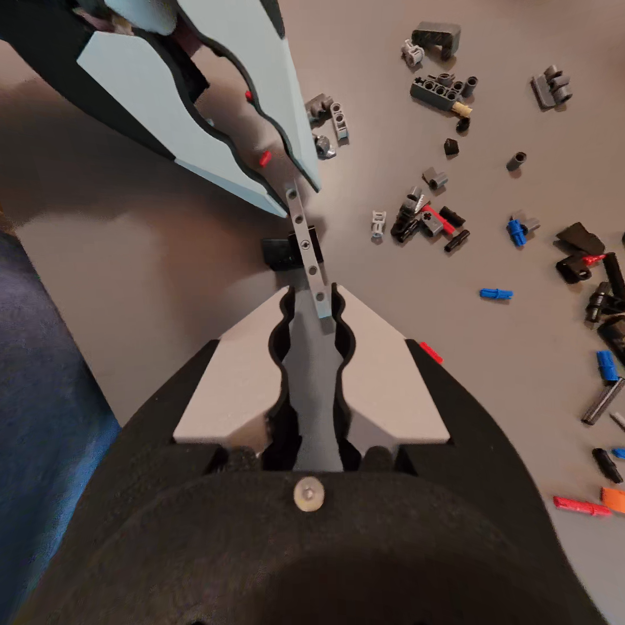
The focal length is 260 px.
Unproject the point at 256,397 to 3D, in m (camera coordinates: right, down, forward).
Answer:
(-0.015, 0.024, 0.072)

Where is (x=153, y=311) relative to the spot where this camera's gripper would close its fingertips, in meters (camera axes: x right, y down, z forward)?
(-0.108, 0.014, 0.026)

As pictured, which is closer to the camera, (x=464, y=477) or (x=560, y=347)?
(x=464, y=477)

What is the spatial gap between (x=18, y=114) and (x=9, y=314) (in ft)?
0.567

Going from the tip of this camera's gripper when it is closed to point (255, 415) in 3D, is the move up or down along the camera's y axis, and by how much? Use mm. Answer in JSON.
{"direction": "down", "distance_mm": 41}

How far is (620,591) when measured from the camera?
13.2cm

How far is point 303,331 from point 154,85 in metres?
0.133

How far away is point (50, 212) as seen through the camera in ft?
0.641

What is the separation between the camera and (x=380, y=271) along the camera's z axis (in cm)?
16.7

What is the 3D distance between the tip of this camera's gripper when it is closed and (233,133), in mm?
133

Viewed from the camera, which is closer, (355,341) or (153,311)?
(355,341)

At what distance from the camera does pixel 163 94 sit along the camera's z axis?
0.356 ft

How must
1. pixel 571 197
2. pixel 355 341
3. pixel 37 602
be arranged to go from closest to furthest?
pixel 37 602
pixel 355 341
pixel 571 197

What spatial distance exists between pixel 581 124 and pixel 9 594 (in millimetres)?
424

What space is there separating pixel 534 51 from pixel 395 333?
0.229 m

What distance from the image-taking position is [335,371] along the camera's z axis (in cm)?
16.2

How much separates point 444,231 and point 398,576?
0.559 feet

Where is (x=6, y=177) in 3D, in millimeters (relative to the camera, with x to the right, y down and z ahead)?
(-237, -105, 203)

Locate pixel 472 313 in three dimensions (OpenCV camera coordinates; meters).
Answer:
(0.096, 0.000, 0.158)

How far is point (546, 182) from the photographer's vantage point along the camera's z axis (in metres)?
0.163

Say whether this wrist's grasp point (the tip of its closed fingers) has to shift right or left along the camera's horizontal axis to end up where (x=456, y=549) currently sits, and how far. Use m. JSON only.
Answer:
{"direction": "right", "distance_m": 0.023}

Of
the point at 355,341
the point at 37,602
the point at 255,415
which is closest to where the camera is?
the point at 37,602

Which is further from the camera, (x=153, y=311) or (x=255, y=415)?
(x=153, y=311)

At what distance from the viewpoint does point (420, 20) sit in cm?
18.6

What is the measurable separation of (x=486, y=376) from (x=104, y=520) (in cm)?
17.4

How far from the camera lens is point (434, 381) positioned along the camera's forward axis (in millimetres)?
78

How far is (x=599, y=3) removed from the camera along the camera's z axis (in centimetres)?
17.4
